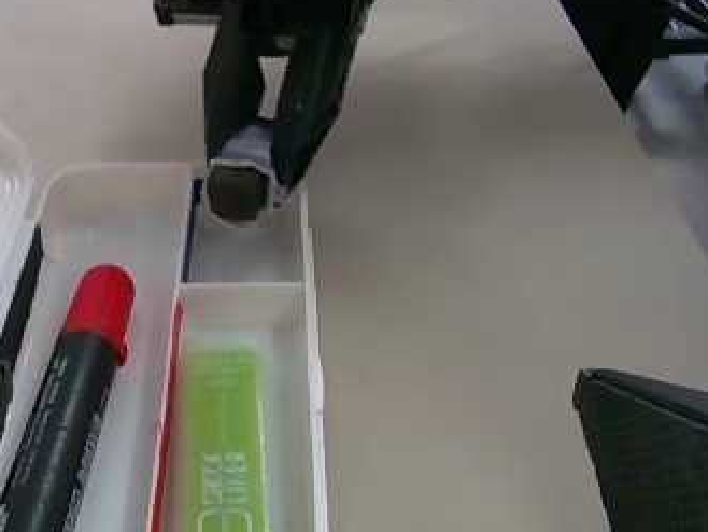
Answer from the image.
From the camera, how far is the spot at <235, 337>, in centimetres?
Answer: The depth is 23.7 centimetres.
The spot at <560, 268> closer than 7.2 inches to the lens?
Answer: no
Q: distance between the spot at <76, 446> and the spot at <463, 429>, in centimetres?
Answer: It comes to 10.0 centimetres.
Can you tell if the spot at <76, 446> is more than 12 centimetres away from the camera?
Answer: yes
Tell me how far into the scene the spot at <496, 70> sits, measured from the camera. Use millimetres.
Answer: Close to 365 millimetres.
